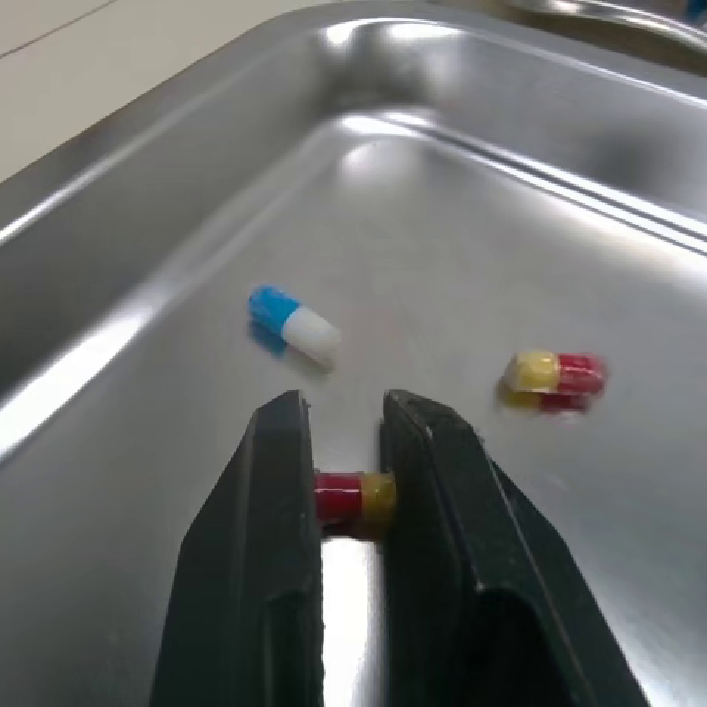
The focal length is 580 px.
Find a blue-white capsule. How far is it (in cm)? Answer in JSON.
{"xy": [277, 312], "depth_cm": 11.2}
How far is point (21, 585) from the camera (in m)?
0.09
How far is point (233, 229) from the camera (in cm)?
13.6
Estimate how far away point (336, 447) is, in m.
0.10
